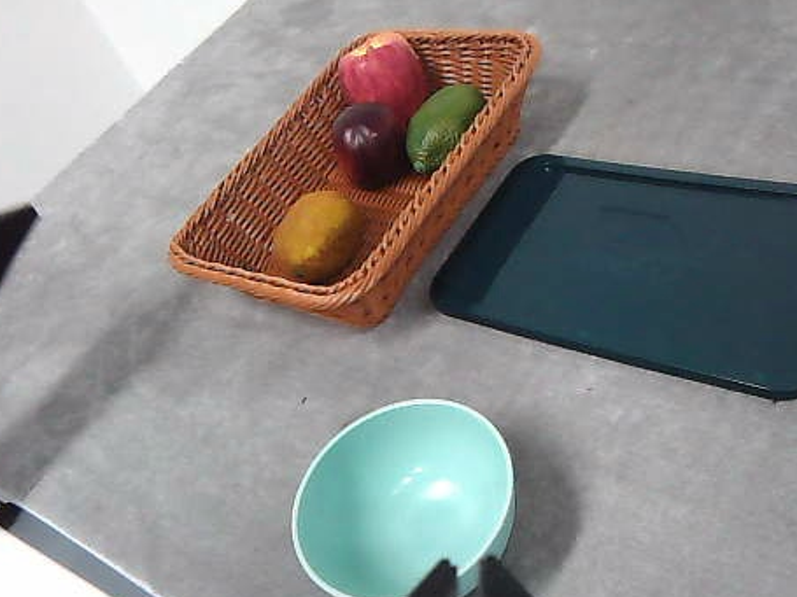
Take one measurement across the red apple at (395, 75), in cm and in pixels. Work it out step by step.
Physical size ≈ 6.0 cm
Opposite edges: (356, 102), (419, 60)
Size in the image = √((419 − 356)² + (102 − 60)²) = 76 px
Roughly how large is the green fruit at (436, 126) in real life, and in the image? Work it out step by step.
Physical size ≈ 7.2 cm
Opposite edges: (411, 160), (469, 85)
Size in the image = √((469 − 411)² + (160 − 85)²) = 95 px
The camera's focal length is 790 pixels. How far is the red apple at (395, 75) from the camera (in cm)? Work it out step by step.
Depth = focal length × physical size / size in the image = 790 × 6.0 / 76 = 62.4 cm
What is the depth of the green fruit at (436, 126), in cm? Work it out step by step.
Depth = focal length × physical size / size in the image = 790 × 7.2 / 95 = 59.9 cm
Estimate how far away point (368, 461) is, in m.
0.432
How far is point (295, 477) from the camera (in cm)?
50.3
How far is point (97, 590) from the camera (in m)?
0.496
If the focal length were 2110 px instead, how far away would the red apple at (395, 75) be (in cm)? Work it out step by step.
Depth = focal length × physical size / size in the image = 2110 × 6.0 / 76 = 166.6 cm
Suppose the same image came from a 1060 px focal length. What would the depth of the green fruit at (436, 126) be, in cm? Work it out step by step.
Depth = focal length × physical size / size in the image = 1060 × 7.2 / 95 = 80.3 cm
